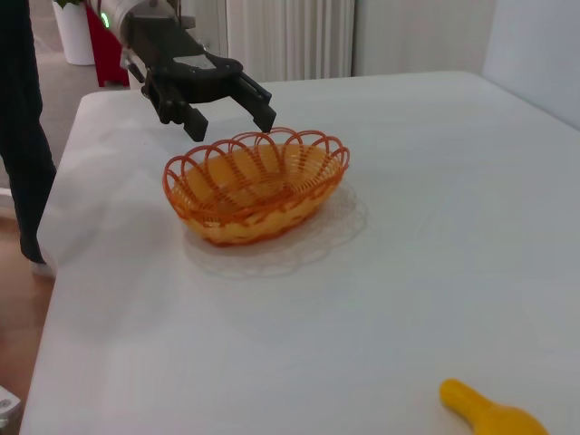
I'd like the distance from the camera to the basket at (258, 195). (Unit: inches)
19.5
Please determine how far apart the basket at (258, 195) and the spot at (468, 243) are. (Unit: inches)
7.3
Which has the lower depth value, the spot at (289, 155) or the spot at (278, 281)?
spot at (278, 281)
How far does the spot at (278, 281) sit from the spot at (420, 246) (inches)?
4.6
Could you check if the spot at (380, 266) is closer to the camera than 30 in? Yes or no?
yes
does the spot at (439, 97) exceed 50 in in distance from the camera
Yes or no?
no
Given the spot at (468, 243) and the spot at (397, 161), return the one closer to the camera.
spot at (468, 243)
